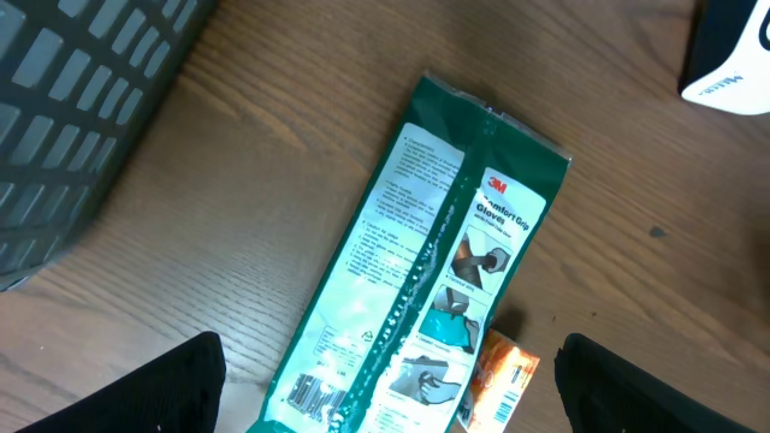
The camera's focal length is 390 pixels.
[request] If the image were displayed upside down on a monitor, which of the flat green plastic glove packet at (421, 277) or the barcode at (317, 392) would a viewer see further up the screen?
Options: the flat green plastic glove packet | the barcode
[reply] the barcode
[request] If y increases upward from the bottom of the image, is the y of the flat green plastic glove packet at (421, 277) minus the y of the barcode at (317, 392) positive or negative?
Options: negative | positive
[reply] positive
